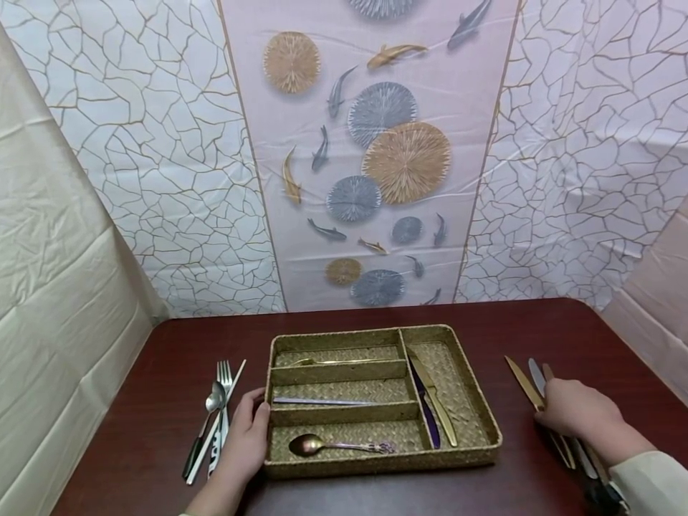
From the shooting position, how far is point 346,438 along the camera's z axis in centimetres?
56.4

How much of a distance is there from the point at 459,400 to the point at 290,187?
0.51 meters

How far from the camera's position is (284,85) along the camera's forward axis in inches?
19.66

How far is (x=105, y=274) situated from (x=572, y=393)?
774mm

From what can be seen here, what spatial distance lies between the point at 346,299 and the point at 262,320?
0.21m

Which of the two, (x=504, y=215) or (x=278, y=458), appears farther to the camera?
(x=504, y=215)

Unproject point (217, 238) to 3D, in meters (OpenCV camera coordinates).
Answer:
(-0.244, -0.042, 0.655)

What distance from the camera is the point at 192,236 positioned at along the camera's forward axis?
647mm

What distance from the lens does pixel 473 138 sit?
0.58 metres

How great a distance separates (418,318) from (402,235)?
8.89 inches

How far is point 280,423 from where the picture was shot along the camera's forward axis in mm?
577

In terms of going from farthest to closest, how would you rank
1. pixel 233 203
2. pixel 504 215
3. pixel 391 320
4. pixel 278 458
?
pixel 391 320, pixel 504 215, pixel 233 203, pixel 278 458

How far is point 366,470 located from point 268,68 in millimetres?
649

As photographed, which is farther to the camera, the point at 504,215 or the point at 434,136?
the point at 504,215

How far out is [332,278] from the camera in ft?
2.50

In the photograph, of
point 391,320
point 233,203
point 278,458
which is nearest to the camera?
point 278,458

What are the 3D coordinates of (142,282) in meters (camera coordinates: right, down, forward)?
(-0.448, 0.060, 0.750)

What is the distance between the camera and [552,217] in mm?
698

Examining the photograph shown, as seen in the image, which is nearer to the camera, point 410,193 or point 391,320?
point 410,193

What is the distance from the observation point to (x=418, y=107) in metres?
0.54

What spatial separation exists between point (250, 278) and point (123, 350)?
28.6 cm

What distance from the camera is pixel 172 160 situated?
0.56 metres

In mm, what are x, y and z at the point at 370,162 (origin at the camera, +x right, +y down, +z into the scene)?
(44, -179, 587)
